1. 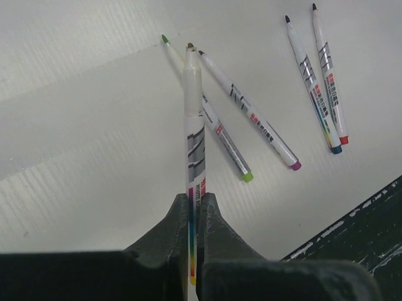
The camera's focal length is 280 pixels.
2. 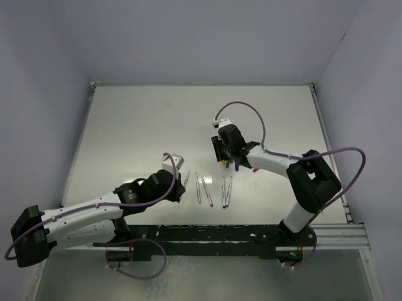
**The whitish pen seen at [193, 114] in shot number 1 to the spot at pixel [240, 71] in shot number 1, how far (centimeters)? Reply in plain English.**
Straight-line distance, the whitish pen seen at [193, 114] in shot number 1 to the spot at pixel [240, 71] in shot number 1: 13.0 centimeters.

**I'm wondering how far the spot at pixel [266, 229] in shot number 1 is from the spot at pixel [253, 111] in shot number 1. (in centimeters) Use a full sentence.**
Going straight from the spot at pixel [253, 111] in shot number 1 to the spot at pixel [266, 229] in shot number 1 covers 10.4 centimeters.

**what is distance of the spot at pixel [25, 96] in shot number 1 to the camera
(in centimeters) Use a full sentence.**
The camera's distance to the spot at pixel [25, 96] in shot number 1 comes out to 19.5 centimeters.

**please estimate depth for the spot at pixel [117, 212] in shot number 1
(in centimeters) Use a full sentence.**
From where the picture was taken, the spot at pixel [117, 212] in shot number 1 is about 21.1 centimeters away.

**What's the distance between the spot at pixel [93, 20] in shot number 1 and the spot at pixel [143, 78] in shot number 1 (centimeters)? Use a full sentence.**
The segment joining the spot at pixel [93, 20] in shot number 1 and the spot at pixel [143, 78] in shot number 1 has a length of 5.4 centimeters.

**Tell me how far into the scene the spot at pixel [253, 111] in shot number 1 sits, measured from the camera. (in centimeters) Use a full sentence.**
The spot at pixel [253, 111] in shot number 1 sits 23.5 centimeters from the camera.

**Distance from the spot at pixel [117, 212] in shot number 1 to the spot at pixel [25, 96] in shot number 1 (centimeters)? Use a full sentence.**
Taking depth into account, the spot at pixel [25, 96] in shot number 1 and the spot at pixel [117, 212] in shot number 1 are 10.3 centimeters apart.

